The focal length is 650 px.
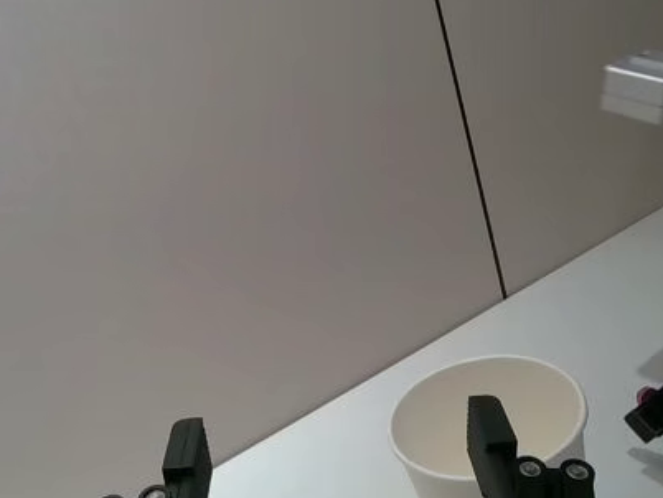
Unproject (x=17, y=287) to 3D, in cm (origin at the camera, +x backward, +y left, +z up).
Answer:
(-41.5, 20.3, -2.5)

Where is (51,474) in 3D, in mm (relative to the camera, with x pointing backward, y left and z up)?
(-449, 193, -155)

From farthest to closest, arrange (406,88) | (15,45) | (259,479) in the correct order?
(406,88) → (259,479) → (15,45)

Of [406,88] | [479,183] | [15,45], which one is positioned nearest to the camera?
[15,45]

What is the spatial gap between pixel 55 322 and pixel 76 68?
0.168m

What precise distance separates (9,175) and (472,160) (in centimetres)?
37.2

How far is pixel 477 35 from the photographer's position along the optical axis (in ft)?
1.797

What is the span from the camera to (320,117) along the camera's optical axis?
1.624ft

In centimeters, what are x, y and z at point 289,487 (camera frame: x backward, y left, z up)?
(-46.2, 3.0, -16.6)

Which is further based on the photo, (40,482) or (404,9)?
(404,9)

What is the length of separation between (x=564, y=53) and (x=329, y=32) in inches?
9.69

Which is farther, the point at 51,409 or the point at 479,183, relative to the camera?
the point at 479,183

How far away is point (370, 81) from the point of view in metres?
0.509

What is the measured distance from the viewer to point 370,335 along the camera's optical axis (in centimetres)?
55.6

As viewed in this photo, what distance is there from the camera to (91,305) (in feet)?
1.444

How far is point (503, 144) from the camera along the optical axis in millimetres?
585

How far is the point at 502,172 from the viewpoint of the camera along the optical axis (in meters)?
0.591

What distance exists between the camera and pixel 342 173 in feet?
1.684

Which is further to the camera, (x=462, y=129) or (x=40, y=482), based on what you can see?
(x=462, y=129)

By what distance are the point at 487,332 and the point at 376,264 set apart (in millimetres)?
118

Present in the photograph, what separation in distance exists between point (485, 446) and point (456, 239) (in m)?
0.422

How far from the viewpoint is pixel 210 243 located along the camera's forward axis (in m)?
0.473

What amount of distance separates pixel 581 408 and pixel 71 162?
0.331m
